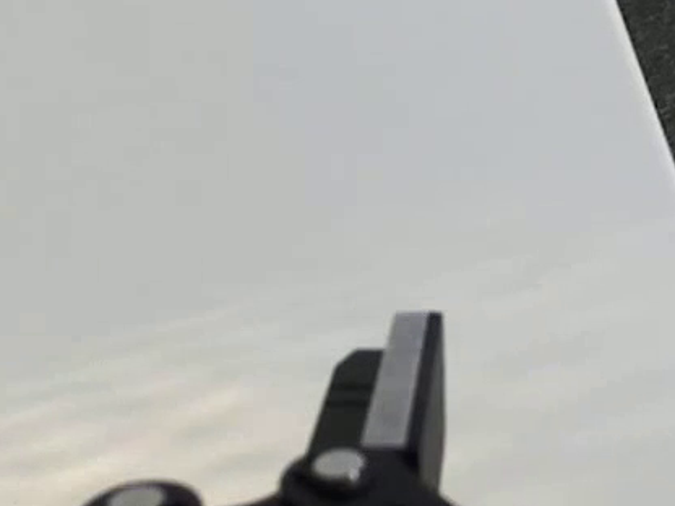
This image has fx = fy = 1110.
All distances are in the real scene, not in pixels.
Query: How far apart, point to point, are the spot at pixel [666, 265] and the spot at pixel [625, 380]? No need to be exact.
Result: They're about 43 millimetres apart.
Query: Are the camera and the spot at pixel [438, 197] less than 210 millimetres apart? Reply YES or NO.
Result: NO
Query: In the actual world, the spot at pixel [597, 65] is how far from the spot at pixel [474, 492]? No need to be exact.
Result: My estimate is 148 millimetres.
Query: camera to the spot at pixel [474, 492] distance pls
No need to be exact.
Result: Close to 374 millimetres.
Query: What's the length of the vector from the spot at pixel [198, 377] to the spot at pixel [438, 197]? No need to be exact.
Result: About 88 millimetres.
